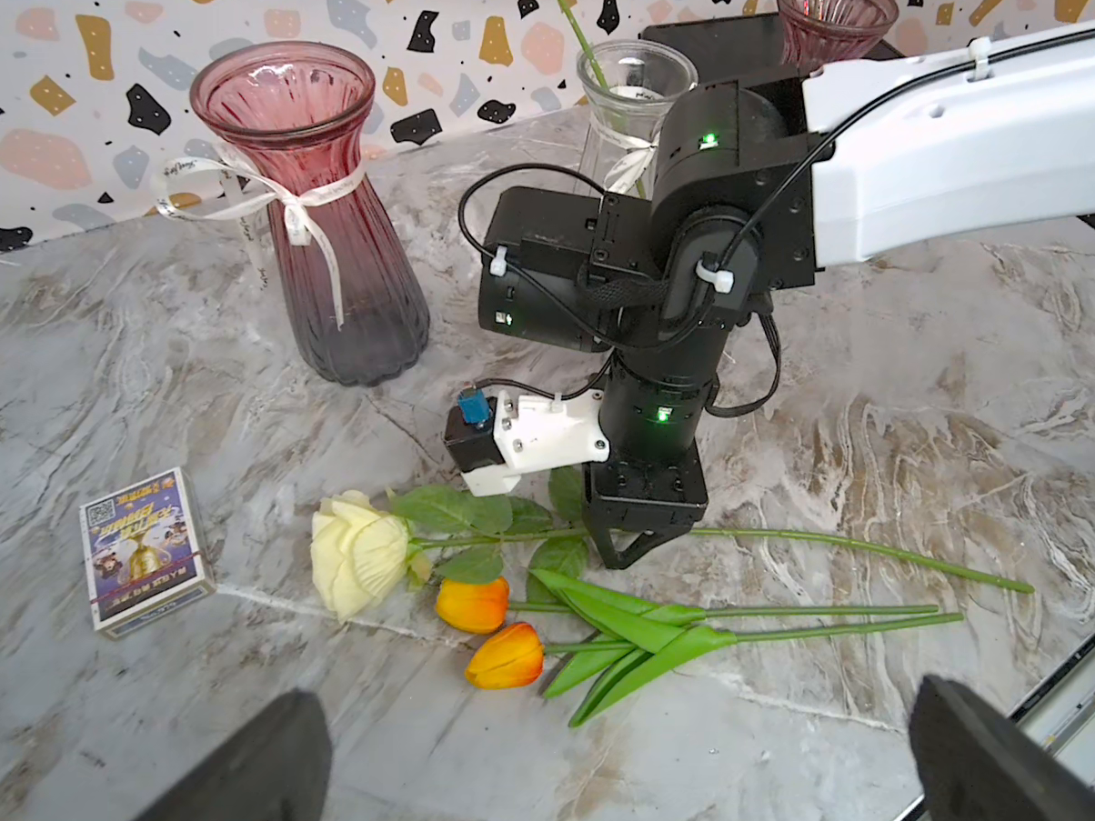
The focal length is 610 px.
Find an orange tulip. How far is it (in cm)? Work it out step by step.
Pixel: (507, 664)
Edges: (469, 680), (541, 644)
Apparent span = sqrt((541 - 469)**2 + (680 - 644)**2) = 80 px
Actual span ~ 4.5 cm
Distance from the camera = focal length * actual span / apparent span = 610 * 4.5 / 80 = 34.3 cm
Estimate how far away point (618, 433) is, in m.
0.33
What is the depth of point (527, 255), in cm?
26.9
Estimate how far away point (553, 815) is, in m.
0.34
